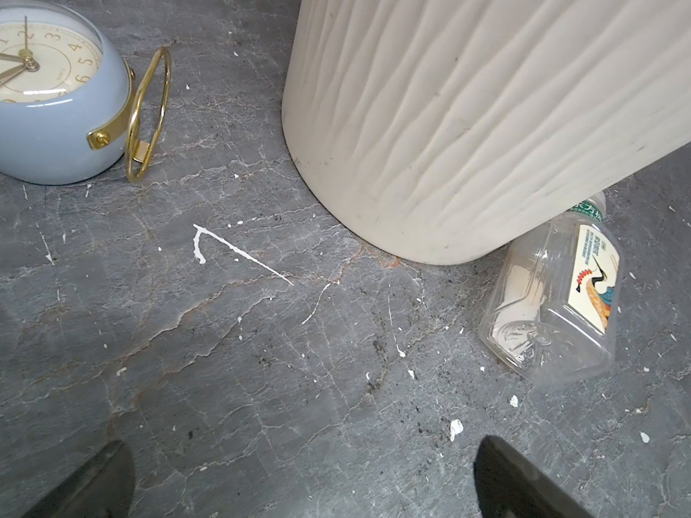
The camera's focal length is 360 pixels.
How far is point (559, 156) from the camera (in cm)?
15.6
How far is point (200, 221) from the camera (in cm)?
22.2
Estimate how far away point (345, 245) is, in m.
0.248
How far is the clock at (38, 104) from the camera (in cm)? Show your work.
True size: about 9.0 cm
Endpoints: (12, 175), (74, 11)
Size in the image = sqrt((74 - 12)^2 + (175 - 11)^2) = 175 px
Distance = focal length * true size / size in the image = 360 * 9.0 / 175 = 18.5 cm
